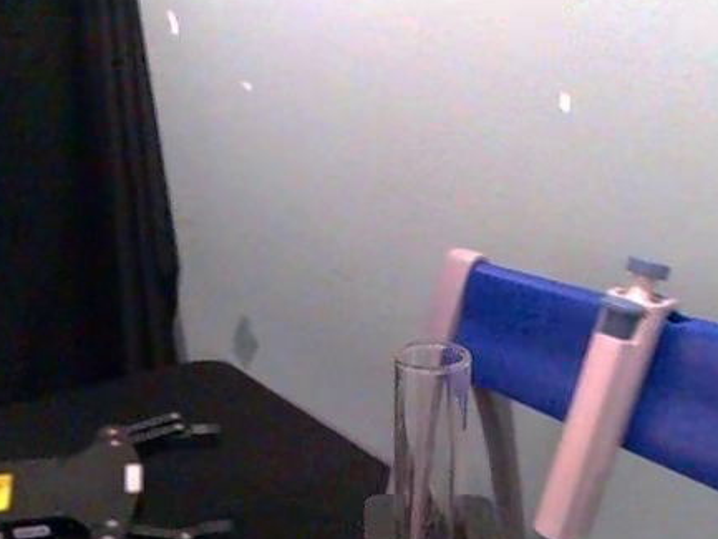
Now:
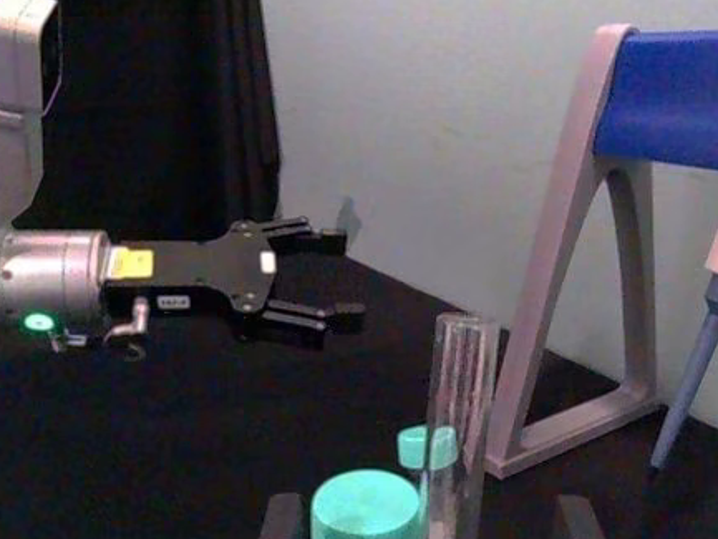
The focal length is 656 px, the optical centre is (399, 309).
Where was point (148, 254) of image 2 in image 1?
[6, 480]
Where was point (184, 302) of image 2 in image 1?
[43, 531]
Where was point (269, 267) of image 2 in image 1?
[134, 485]
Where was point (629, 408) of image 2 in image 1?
out of view
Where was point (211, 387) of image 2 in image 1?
out of view
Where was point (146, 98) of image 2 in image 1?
[36, 213]
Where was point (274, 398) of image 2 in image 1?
out of view
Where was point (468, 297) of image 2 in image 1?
[359, 432]
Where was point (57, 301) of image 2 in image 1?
out of view
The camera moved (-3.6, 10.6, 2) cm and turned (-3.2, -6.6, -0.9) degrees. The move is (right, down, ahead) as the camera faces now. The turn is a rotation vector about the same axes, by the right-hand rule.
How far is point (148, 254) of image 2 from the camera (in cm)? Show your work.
Same point in image 1: (6, 480)
Lens distortion: small
With the camera's turn undone = (6, 480) rotated by (3.2, 6.6, 0.9) degrees = (104, 427)
Shift in y = 427 - 254 = 173 px
Pixels from centre = 427 - 309 = 118 px
Depth = (focal length × move down - pixels from centre × move ahead) / shift = (656 × 10.6 - 118 × 2) / 173 = (6953.6 - 236) / 173 = 6717.6 / 173 = 38.8 cm
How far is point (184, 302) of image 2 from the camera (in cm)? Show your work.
Same point in image 1: (43, 531)
Lens distortion: small
With the camera's turn undone = (43, 531) rotated by (3.2, 6.6, 0.9) degrees = (137, 476)
Shift in y = 476 - 302 = 174 px
Pixels from centre = 476 - 309 = 167 px
Depth = (focal length × move down - pixels from centre × move ahead) / shift = (656 × 10.6 - 167 × 2) / 174 = (6953.6 - 334) / 174 = 6619.6 / 174 = 38.0 cm
